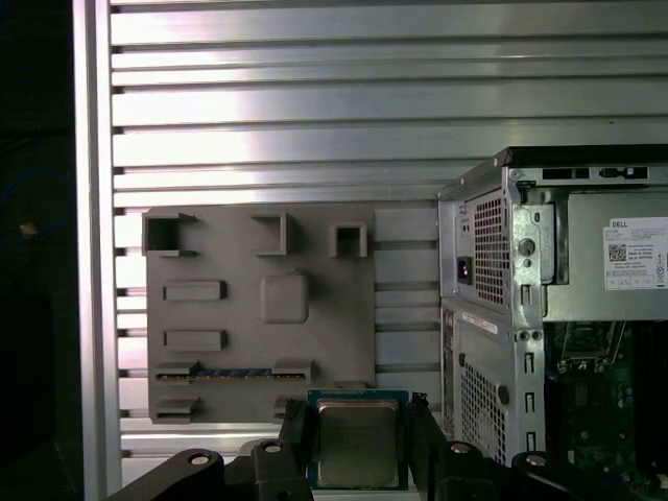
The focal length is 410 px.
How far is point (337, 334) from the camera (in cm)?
39.5
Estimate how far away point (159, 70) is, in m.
0.403
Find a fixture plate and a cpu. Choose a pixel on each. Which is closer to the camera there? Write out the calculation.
Fixture plate: at (262, 303), depth ≈ 25.7 cm
Cpu: at (357, 444), depth ≈ 14.3 cm
Depths: 14.3 < 25.7
Closer: cpu
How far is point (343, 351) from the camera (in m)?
0.395
